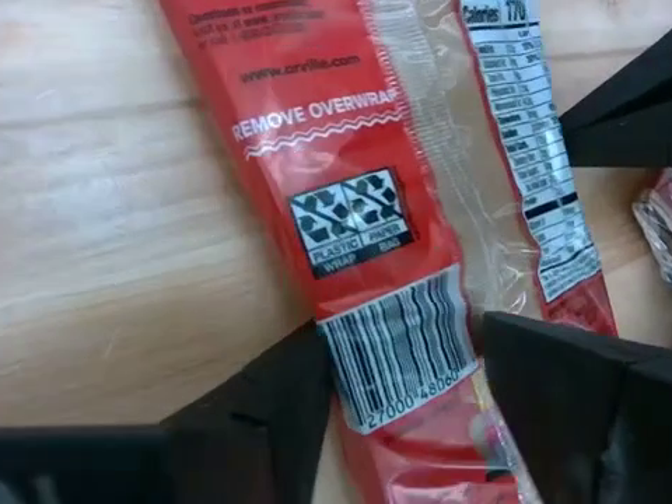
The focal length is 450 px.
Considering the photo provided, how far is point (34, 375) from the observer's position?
9.6 cm

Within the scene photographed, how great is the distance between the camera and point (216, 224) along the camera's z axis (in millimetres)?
116

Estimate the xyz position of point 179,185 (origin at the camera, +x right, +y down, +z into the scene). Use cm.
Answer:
(-3.8, -1.6, 11.3)

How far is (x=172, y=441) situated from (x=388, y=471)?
0.235 ft

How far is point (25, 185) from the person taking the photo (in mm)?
99

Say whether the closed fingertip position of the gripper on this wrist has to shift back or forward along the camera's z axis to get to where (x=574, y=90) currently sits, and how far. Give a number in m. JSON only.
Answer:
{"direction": "forward", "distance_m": 0.048}

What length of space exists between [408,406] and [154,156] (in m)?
0.084

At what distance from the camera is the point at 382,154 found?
0.323ft

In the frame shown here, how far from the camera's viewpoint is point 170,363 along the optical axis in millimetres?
108

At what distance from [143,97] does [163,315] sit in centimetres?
5.2

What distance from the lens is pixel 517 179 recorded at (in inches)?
4.62

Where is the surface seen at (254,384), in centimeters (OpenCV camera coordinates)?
(-1.3, 2.1, 7.2)

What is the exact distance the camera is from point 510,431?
10.6cm

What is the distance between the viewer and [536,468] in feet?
0.261

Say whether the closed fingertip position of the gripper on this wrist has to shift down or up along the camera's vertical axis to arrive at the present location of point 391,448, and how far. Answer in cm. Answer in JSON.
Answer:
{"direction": "down", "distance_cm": 2.4}

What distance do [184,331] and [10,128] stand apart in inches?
2.22

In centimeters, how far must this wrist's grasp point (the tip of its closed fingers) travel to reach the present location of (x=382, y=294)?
1.6

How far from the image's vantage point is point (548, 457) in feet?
0.247

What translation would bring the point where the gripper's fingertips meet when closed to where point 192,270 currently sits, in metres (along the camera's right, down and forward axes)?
(-0.052, -0.016, 0.004)

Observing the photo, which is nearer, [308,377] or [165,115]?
[308,377]

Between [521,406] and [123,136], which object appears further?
[123,136]

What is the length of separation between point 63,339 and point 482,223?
0.099 metres

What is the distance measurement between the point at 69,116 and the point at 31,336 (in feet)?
0.159

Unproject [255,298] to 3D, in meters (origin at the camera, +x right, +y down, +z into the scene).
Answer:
(-0.020, 0.012, 0.116)
